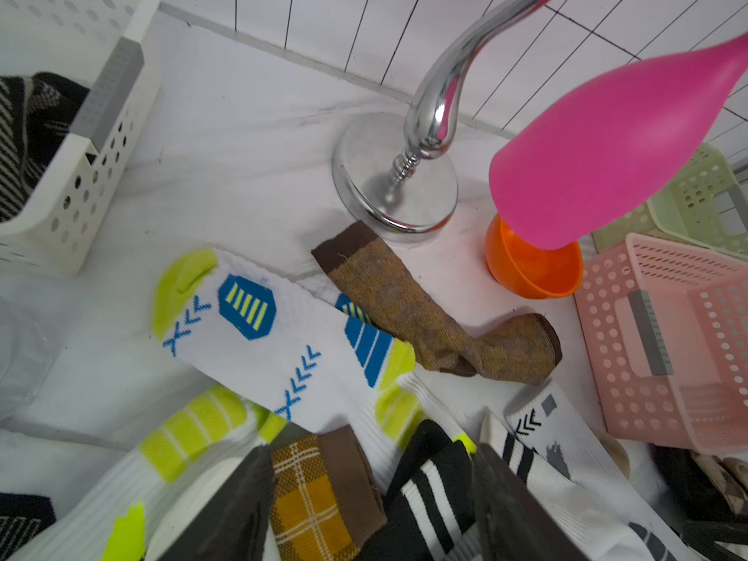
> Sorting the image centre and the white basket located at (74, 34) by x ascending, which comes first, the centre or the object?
the object
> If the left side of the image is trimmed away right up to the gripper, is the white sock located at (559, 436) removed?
no
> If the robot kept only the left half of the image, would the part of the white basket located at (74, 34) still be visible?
yes
